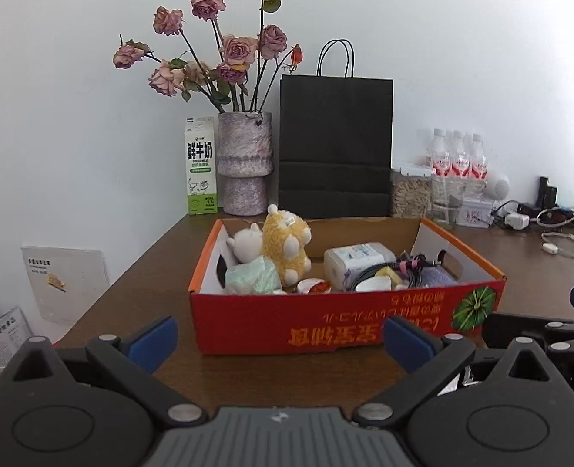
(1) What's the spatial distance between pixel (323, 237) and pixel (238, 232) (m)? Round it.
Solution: 0.13 m.
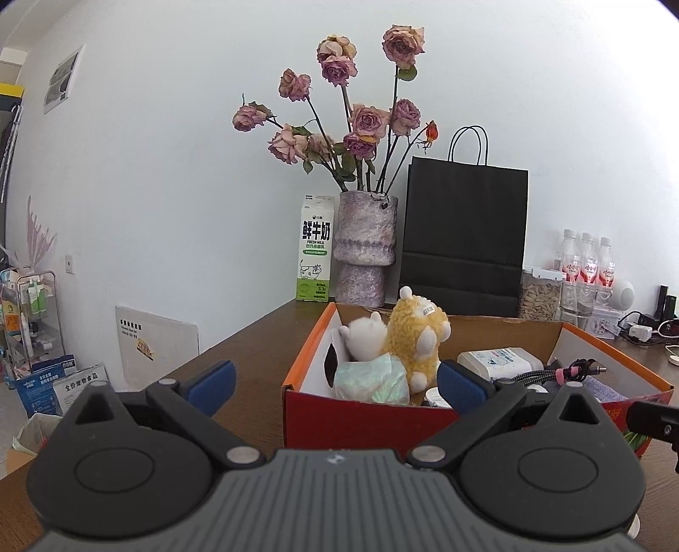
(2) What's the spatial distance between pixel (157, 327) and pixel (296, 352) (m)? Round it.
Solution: 0.78 m.
